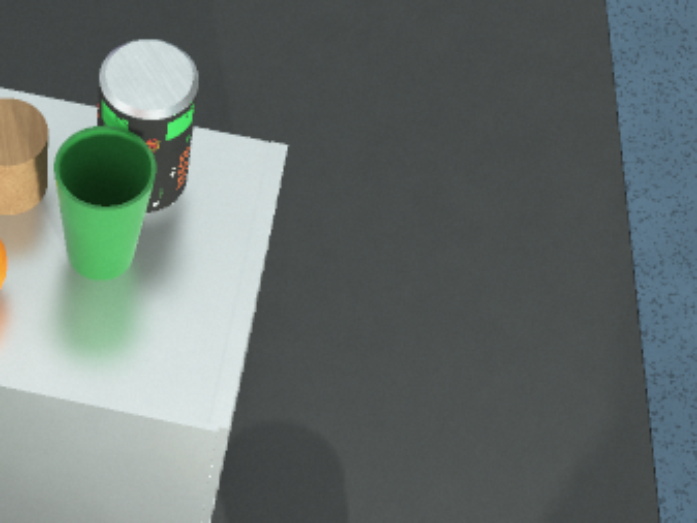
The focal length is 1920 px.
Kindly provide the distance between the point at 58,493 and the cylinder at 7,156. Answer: 0.26 m
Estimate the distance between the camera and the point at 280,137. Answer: 1.74 m
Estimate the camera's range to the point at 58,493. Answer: 1.39 m
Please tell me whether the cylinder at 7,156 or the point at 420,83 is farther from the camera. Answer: The point at 420,83
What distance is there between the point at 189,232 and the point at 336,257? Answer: 0.35 m
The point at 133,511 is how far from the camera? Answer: 1.40 m
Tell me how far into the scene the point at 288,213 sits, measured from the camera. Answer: 1.70 m
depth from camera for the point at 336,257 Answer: 1.69 m
